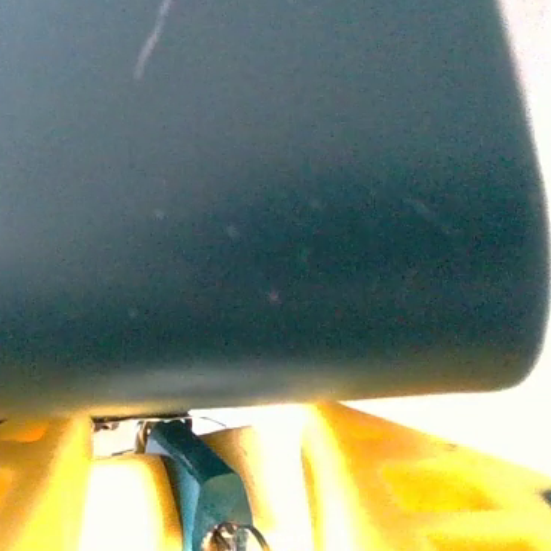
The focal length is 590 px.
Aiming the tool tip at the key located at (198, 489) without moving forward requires 0.0 inches right and 0.4 inches down.
